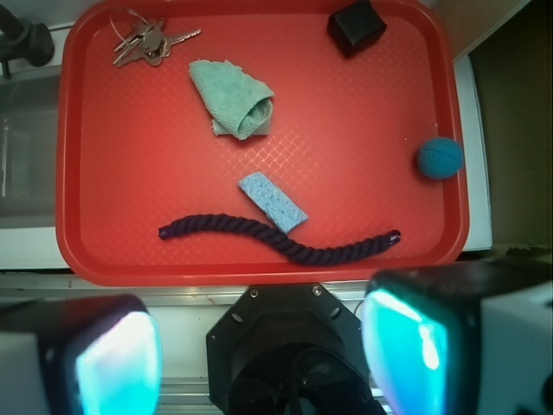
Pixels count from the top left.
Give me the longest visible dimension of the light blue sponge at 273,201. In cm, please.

7.5 cm

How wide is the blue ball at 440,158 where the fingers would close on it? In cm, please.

4.5 cm

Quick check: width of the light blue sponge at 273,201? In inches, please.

1.2 in

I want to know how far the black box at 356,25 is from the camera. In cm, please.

29.9 cm

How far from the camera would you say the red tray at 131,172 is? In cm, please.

30.9 cm

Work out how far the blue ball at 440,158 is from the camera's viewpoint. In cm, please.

28.6 cm

